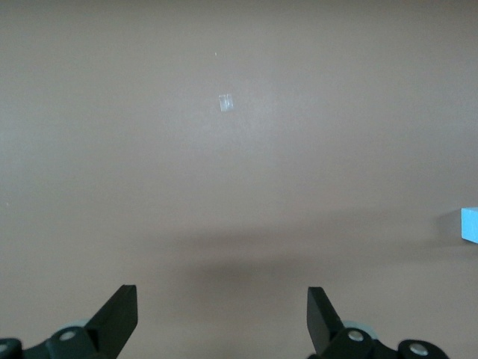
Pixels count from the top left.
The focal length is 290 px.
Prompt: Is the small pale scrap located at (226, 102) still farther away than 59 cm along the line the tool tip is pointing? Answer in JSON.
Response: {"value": false}

